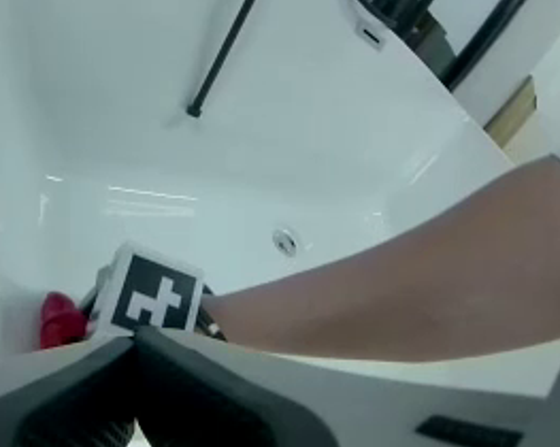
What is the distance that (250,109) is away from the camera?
52.4 cm

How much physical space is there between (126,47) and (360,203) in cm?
77.8

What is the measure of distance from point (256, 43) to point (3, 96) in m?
0.361

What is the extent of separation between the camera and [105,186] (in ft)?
1.452

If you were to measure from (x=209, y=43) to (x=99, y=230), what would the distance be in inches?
12.35

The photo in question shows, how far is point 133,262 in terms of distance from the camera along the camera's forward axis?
0.193 meters

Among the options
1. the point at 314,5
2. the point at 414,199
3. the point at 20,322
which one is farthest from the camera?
the point at 414,199

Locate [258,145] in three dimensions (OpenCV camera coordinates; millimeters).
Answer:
(-34, -141, 595)

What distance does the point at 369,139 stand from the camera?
78.3cm

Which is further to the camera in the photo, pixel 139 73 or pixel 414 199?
pixel 414 199

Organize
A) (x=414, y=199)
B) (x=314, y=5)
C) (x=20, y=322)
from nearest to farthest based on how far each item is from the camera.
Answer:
(x=20, y=322) → (x=314, y=5) → (x=414, y=199)

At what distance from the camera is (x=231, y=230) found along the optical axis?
0.599m

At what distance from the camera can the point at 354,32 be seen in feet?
1.765

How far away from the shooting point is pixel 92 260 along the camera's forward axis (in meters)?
0.385

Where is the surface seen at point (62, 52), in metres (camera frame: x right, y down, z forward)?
(-0.241, -0.209, 0.287)

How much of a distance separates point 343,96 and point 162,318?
566mm

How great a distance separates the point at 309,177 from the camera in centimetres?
75.3

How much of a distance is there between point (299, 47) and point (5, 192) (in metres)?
0.482

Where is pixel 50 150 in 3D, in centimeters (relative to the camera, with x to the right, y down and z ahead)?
(-30.7, -10.1, 35.5)

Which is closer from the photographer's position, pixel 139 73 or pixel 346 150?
pixel 139 73

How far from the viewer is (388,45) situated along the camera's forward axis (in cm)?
60.8

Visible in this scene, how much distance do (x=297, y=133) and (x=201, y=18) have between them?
0.303m

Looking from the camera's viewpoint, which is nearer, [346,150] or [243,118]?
[243,118]
